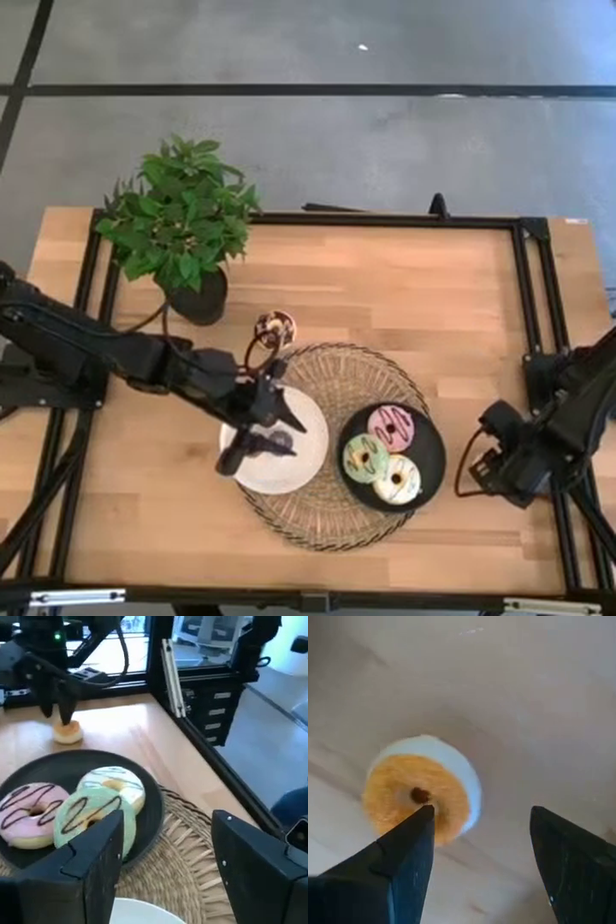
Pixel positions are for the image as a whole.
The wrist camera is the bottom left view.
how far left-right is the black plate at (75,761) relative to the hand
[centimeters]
It's 10.8 centimeters to the left.
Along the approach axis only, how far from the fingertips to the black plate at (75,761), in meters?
Approx. 0.271 meters.
